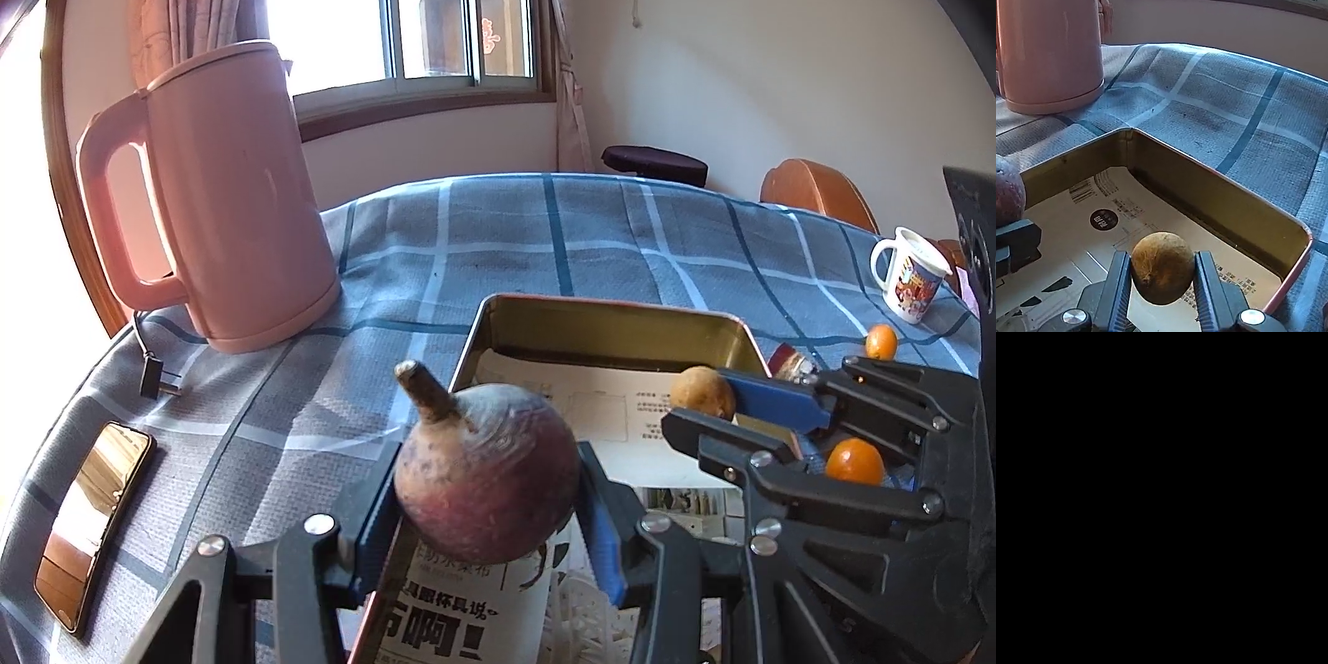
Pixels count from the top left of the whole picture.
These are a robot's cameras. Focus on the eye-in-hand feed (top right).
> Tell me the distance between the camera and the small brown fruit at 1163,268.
105 mm
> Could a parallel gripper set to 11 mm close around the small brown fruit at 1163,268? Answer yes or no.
no
